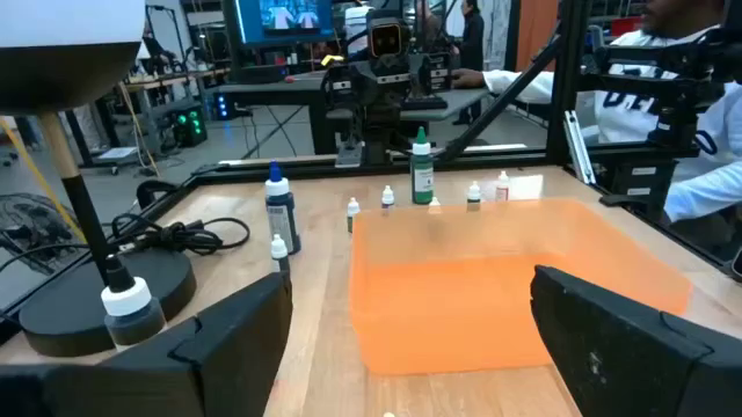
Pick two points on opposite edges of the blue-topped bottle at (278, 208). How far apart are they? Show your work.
True span ~ 3.3 cm
Endpoints: (267, 210), (294, 206)
Span in pixels = sqrt((294 - 267)**2 + (210 - 206)**2) = 27 px
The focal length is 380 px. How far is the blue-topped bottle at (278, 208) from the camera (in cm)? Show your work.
Distance = focal length * true span / span in pixels = 380 * 3.3 / 27 = 46.4 cm
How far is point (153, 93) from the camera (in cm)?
360.0
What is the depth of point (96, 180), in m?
3.244
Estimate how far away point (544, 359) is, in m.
0.288
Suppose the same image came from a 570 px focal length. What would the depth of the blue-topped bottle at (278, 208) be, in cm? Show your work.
Distance = focal length * true span / span in pixels = 570 * 3.3 / 27 = 69.7 cm
